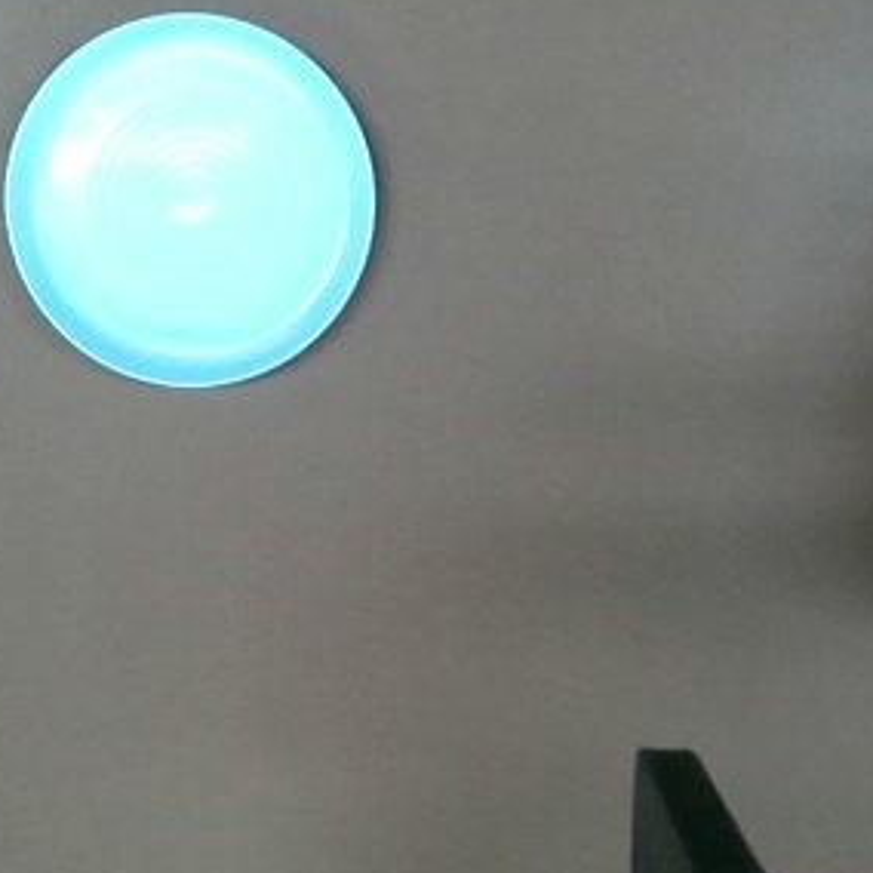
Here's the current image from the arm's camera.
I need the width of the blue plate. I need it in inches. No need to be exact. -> 7 inches
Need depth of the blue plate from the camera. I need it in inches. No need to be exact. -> 24 inches
